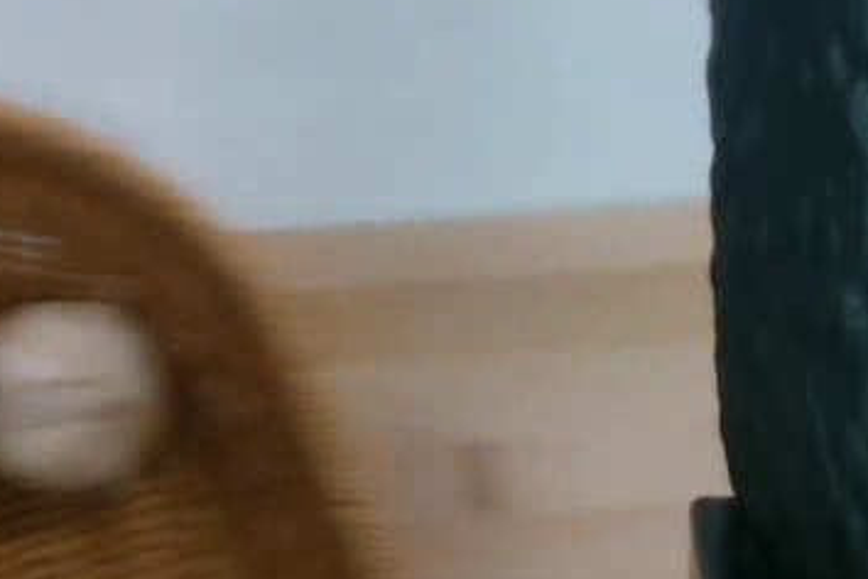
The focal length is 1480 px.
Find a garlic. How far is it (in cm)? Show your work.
Location: (67, 398)
Edge pixels: (66, 302), (66, 491)
Apparent span = 491 − 302 = 189 px
Physical span ≈ 4.8 cm
Depth = focal length × physical span / apparent span = 1480 × 4.8 / 189 = 37.6 cm
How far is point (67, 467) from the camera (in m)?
0.376
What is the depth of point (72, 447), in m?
0.374
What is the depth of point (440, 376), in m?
0.425
